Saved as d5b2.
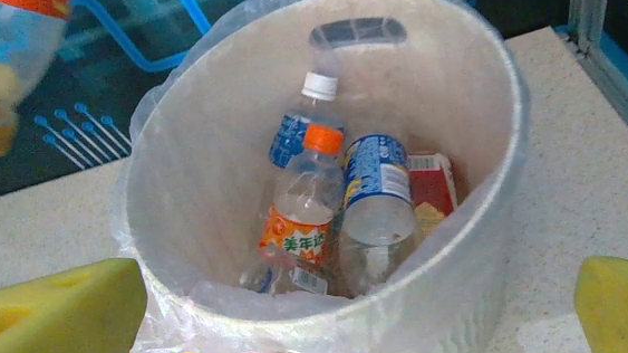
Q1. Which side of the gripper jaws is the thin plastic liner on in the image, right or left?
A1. Left.

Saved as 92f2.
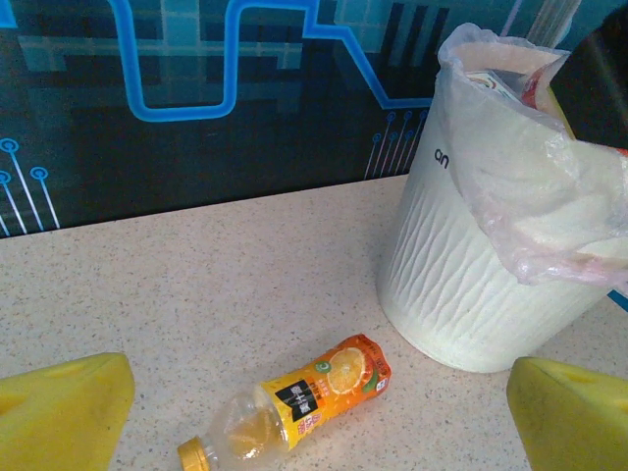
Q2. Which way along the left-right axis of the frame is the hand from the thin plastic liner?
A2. Left.

